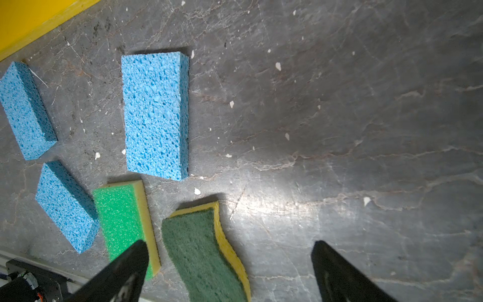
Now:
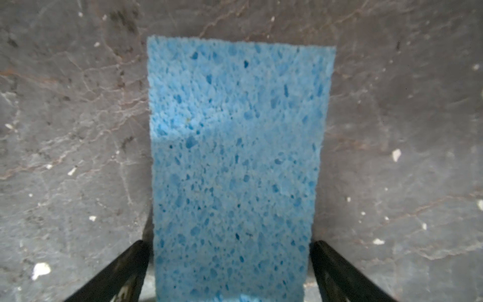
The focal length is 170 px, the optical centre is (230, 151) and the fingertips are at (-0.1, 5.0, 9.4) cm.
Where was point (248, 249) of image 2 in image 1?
[156, 144]
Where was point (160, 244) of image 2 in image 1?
[127, 140]
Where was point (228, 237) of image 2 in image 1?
[149, 138]
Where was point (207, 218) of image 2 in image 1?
[141, 129]
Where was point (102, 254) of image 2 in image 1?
[115, 150]
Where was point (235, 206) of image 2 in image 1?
[150, 124]
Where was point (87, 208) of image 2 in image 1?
[110, 128]
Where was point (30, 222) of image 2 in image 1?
[94, 134]
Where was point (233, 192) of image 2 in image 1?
[149, 117]
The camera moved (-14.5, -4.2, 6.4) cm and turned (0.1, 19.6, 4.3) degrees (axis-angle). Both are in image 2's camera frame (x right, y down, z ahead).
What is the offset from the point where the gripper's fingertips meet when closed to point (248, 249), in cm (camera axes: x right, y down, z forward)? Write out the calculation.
Same point in image 1: (156, 144)
Lens distortion: small
Without the rotation = (156, 144) rotated by (-0.1, -19.6, -4.3) degrees = (70, 152)
Shift in x = 70 - 248 = -178 px
Pixels from centre = 70 - 230 = -160 px
Depth = (focal length * move right - pixels from centre * move ahead) / shift = (170 * (-14.5) - (-160) * 6.4) / (-178) = (-2465 - (-1024)) / (-178) = -1441 / (-178) = 8.1 cm
Right of the camera: about 0.9 cm
Down from the camera: about 4.4 cm
From the fingertips = (right, down, depth) - fingertips = (0.9, 4.4, 8.1) - (-0.1, 5.0, 9.4) = (1.0, -0.6, -1.3) cm
Would the fingertips close on that exact spot? maybe
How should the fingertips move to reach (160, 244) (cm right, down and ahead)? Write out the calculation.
Same point in image 1: (127, 140)
Lens distortion: small
Without the rotation = (127, 140) rotated by (-0.1, -19.6, -4.3) degrees = (21, 150)
Shift in x = 21 - 160 = -139 px
Pixels from centre = 21 - 230 = -209 px
Depth = (focal length * move right - pixels from centre * move ahead) / shift = (170 * (-14.5) - (-209) * 6.4) / (-139) = (-2465 - (-1337.6)) / (-139) = -1127.4 / (-139) = 8.1 cm
Right of the camera: about -3.3 cm
Down from the camera: about 4.2 cm
From the fingertips = (right, down, depth) - fingertips = (-3.3, 4.2, 8.1) - (-0.1, 5.0, 9.4) = (-3.2, -0.8, -1.3) cm
Would the fingertips close on that exact spot? maybe
